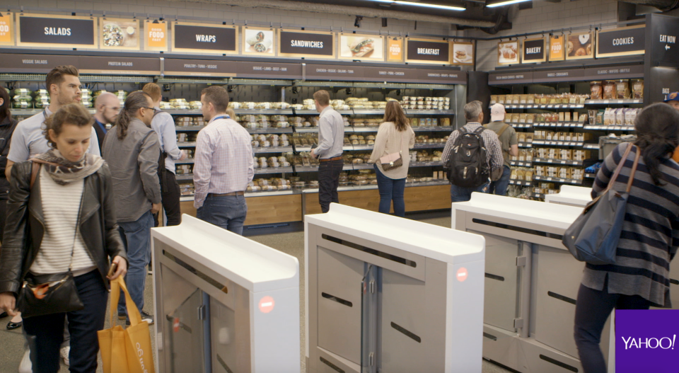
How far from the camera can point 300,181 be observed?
757 centimetres

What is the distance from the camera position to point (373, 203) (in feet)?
25.9

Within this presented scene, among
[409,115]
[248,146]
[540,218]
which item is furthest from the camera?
[409,115]

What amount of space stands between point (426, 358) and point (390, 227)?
0.64m

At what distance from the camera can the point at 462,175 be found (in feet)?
16.1

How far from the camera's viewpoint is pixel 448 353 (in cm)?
216

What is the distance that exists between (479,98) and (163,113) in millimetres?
5701

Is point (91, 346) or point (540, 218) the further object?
point (540, 218)

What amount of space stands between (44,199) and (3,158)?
211 centimetres

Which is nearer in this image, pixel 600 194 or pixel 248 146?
pixel 600 194

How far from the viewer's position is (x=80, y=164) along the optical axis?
2.18 metres

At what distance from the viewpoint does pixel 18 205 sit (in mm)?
2080

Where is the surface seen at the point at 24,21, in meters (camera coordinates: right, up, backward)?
(-3.50, 1.83, -5.94)

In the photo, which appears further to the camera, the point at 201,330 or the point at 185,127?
the point at 185,127

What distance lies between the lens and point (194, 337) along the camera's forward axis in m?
2.38

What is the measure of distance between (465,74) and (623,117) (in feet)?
8.32

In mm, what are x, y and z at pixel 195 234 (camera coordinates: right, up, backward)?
(-675, -225, -2504)

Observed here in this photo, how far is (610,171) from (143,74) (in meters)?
5.71

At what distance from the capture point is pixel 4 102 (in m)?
3.76

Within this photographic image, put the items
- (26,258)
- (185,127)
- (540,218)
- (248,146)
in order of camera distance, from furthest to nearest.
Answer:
1. (185,127)
2. (248,146)
3. (540,218)
4. (26,258)

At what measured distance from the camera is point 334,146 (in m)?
6.30

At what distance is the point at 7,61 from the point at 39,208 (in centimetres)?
479

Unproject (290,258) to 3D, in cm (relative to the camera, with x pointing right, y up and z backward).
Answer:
(-17, -25, -185)
